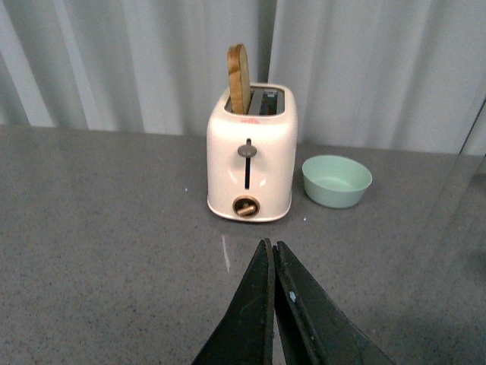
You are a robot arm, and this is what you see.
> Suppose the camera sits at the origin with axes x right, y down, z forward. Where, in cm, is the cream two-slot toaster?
(1.2, -5.3, 38.7)
